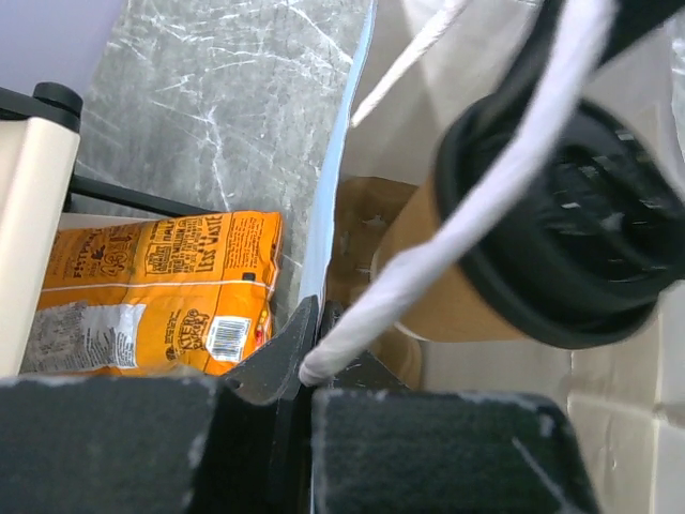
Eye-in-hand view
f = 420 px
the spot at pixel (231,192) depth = 472 mm
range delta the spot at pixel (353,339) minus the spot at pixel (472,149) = -38 mm
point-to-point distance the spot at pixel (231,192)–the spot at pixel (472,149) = 386 mm
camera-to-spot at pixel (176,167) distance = 495 mm
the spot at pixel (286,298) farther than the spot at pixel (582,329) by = 309 mm
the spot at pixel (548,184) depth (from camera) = 122 mm
